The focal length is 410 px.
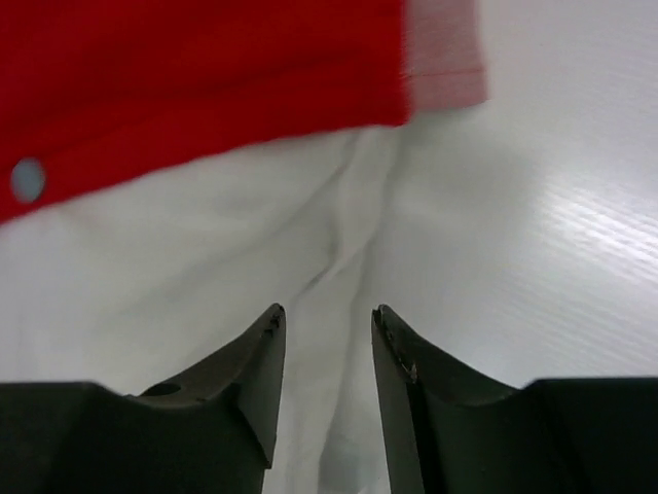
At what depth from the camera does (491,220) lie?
0.838 feet

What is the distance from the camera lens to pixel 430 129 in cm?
25.6

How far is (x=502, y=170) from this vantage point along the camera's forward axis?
9.81 inches

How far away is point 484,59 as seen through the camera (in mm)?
241

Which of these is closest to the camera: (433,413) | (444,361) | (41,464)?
(41,464)

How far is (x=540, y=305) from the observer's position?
25.1 centimetres

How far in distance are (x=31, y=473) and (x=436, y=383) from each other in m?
0.063

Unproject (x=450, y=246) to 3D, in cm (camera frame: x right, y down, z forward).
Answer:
(7.7, -0.2, 26.5)

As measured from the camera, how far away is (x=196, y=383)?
0.078 m

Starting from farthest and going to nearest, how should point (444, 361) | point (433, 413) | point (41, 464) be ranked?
1. point (444, 361)
2. point (433, 413)
3. point (41, 464)

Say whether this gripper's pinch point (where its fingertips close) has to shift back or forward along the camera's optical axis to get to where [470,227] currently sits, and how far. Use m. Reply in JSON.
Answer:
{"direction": "forward", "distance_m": 0.111}

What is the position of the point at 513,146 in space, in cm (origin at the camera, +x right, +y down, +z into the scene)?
(11.0, -6.3, 24.5)

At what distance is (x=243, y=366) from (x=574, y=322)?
0.753ft

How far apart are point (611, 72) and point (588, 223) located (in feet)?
0.276

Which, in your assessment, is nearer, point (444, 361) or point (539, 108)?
point (444, 361)

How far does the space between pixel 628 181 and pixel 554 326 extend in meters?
0.094

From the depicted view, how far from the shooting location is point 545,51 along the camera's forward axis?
9.12 inches

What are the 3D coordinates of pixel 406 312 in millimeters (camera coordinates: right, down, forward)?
(50, 43, 281)

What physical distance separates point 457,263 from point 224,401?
22.2 centimetres

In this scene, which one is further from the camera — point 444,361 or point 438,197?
point 438,197

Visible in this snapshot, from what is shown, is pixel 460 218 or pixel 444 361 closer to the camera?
pixel 444 361

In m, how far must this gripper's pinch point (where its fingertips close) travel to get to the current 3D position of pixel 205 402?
0.088

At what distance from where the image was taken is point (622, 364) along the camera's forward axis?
23.7cm

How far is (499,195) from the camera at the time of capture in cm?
25.2

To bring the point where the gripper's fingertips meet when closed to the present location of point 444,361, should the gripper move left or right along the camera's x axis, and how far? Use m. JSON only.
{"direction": "right", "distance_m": 0.027}

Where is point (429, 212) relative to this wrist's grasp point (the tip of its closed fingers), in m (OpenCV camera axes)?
(0.064, -0.048, 0.116)

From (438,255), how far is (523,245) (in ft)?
0.172
